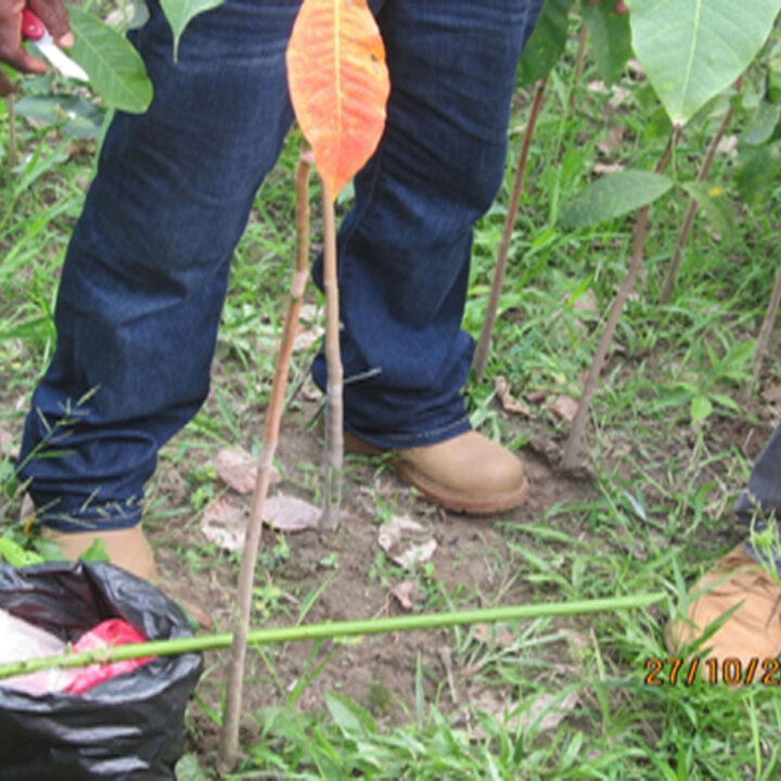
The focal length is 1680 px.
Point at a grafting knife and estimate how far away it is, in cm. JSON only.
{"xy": [50, 47], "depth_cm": 168.6}
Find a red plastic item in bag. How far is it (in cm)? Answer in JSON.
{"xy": [102, 641], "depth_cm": 177.7}
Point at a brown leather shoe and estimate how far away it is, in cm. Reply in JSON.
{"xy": [458, 472], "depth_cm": 230.4}
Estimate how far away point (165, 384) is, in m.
2.017
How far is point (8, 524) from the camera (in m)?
2.148
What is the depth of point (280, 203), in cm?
292.8
